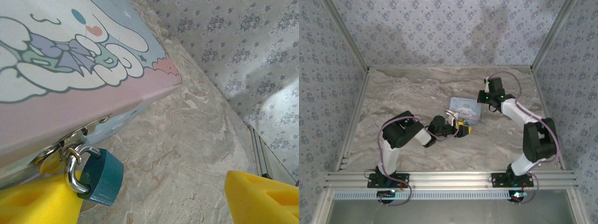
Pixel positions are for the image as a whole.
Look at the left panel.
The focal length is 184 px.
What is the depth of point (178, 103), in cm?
28.4
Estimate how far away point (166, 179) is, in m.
0.17
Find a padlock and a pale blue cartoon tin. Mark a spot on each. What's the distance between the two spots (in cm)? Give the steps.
Padlock: pixel (103, 175), depth ≈ 8.1 cm
Pale blue cartoon tin: pixel (79, 70), depth ≈ 5.6 cm
Offset in the image plane ≈ 4.1 cm
Depth offset = 8.1 − 5.6 = 2.5 cm
Total distance = √(offset in the image plane² + depth offset²) = √(4.1² + 2.5²) = 4.8 cm
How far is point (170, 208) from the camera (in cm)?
15.8
